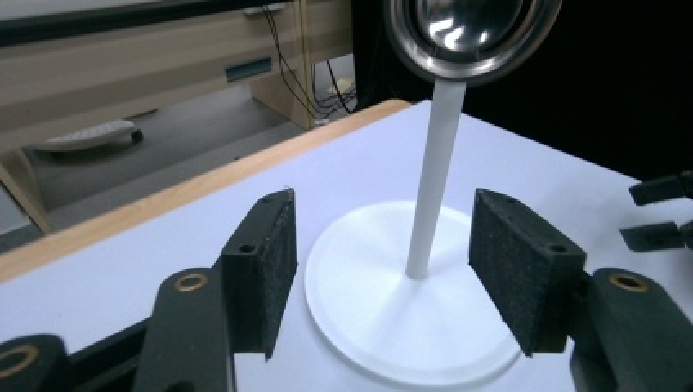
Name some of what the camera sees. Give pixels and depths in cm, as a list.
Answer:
- pole [433,173]: 26.5 cm
- steel bowl [473,36]: 19.4 cm

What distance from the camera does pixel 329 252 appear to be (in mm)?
359

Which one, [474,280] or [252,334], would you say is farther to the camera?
[474,280]

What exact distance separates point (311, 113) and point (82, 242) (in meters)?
1.465

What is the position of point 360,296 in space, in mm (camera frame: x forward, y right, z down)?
(319, 12, 90)

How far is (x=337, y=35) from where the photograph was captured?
5.466ft

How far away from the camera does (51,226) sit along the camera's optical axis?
50.63 inches

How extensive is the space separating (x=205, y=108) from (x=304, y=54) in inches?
29.84

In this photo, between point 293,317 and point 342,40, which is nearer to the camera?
point 293,317

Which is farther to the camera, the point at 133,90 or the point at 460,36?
the point at 133,90

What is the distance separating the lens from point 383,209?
0.411 metres

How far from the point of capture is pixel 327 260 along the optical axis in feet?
1.150

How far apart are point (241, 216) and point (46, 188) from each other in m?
1.542

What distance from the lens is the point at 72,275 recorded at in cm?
35.1

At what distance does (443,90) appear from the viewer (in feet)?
0.740

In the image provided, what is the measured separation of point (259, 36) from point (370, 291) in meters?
1.383

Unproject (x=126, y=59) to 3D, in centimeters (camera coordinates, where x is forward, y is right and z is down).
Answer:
(118.3, -74.0, -46.0)

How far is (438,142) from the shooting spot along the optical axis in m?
0.250
